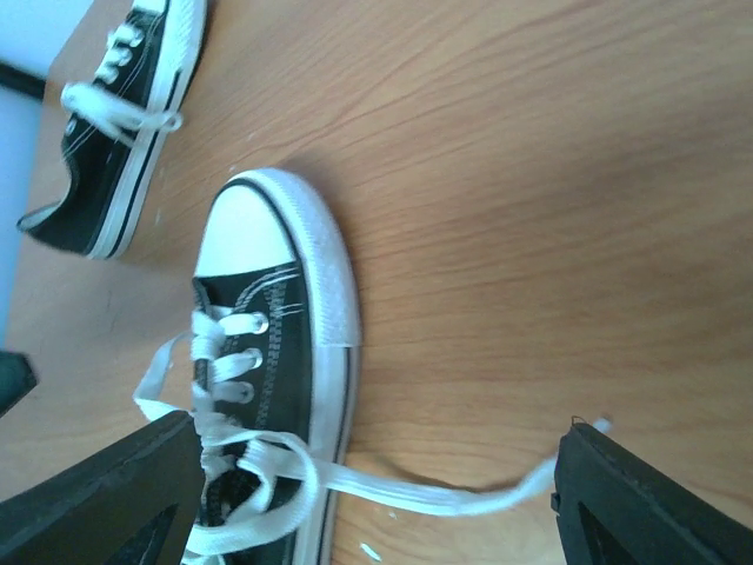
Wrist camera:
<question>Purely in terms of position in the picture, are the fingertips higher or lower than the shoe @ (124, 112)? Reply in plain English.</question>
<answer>In the picture, the fingertips appear lower than the shoe @ (124, 112).</answer>
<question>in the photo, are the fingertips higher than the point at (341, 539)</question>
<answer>Yes.</answer>
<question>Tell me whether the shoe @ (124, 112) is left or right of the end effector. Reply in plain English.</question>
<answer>I'm going with left.</answer>
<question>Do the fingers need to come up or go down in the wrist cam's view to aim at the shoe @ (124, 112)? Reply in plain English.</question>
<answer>Up.</answer>
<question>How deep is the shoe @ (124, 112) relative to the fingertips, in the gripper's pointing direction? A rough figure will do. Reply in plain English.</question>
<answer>Estimated 0.27 m.</answer>
